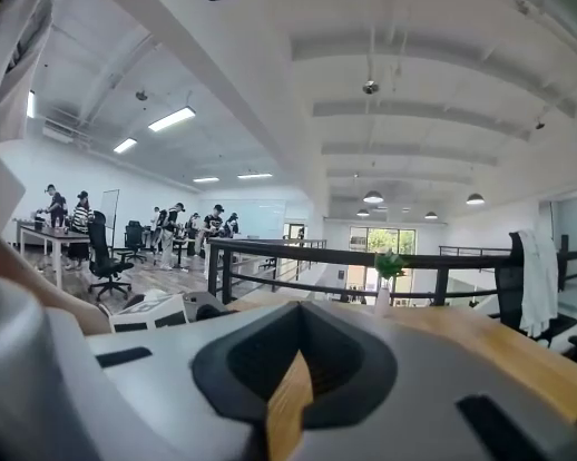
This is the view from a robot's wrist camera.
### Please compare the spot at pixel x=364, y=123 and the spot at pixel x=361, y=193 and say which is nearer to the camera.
spot at pixel x=364, y=123

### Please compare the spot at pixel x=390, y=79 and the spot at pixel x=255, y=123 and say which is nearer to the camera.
spot at pixel x=255, y=123

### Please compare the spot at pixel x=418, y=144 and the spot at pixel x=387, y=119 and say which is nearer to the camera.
spot at pixel x=387, y=119

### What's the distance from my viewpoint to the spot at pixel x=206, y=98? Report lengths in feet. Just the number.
8.8

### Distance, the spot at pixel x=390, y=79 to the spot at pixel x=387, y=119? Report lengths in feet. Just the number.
3.4

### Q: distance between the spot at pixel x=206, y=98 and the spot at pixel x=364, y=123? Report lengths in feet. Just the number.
11.2

